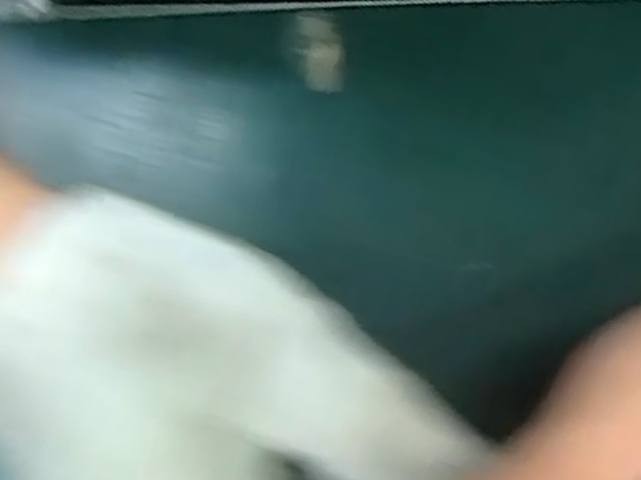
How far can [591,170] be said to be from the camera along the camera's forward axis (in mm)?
329

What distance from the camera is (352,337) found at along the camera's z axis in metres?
0.177

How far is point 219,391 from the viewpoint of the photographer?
6.63 inches

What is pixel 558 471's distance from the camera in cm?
15.8

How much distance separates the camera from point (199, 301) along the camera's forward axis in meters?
0.172

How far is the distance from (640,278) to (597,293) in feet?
0.050

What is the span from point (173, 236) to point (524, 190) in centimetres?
19.0

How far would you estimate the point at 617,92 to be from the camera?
0.327 m

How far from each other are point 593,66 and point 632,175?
4.2 centimetres

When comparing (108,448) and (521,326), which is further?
(521,326)

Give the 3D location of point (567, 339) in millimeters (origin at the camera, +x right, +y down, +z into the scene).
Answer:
(91, 37, 322)

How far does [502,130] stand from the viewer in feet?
1.109

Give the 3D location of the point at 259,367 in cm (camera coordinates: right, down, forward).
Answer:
(-1.2, 2.6, 17.1)

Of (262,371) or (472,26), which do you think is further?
(472,26)

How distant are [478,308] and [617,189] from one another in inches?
2.56

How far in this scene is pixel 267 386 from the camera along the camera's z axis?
171 mm

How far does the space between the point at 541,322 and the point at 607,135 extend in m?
0.071

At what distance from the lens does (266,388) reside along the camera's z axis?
0.171m

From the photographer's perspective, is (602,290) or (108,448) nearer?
(108,448)

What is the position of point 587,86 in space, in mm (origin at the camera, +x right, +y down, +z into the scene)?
(96, -54, 330)

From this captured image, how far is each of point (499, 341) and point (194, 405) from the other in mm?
186
